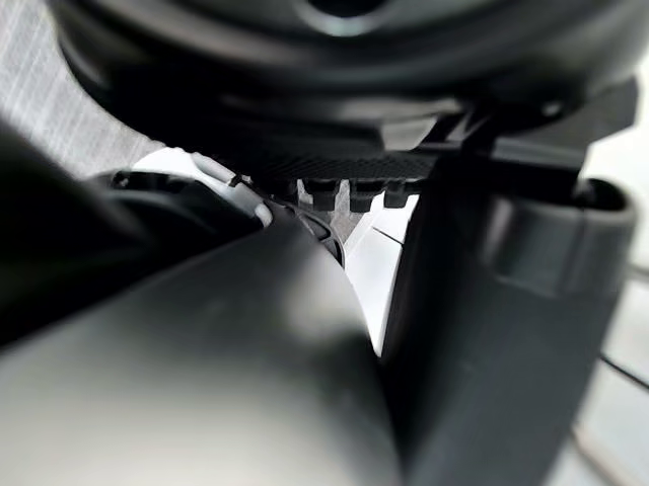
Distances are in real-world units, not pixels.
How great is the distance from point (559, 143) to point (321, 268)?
6.0 cm

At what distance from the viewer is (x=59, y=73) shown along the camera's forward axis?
0.524 meters

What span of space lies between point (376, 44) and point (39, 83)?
780 millimetres

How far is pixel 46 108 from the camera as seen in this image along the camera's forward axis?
1.767ft

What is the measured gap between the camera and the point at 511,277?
0.162 feet

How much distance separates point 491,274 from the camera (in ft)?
0.166

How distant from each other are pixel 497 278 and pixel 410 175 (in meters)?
0.034

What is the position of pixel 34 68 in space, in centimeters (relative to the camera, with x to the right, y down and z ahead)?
(-54.0, -33.8, 51.7)

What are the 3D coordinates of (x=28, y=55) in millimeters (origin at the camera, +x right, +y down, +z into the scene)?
(-546, -359, 509)

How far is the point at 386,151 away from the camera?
0.207 feet

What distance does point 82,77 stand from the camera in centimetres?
5.4

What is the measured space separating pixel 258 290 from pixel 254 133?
33 mm

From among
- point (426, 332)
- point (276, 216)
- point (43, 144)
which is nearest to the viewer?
point (426, 332)

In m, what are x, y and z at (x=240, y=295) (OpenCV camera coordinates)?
(-0.021, 0.008, 0.063)

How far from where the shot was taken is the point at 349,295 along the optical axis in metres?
0.088

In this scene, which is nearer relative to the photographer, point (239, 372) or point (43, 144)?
point (239, 372)

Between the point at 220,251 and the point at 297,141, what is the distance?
0.099 ft

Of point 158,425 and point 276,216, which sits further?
point 276,216

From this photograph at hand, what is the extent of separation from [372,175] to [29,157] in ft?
0.218

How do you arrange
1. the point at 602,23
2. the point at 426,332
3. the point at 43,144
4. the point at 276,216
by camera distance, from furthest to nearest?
the point at 43,144
the point at 276,216
the point at 426,332
the point at 602,23

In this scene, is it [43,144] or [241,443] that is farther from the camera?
[43,144]

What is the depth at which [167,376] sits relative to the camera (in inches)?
1.89

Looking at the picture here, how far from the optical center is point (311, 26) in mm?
41
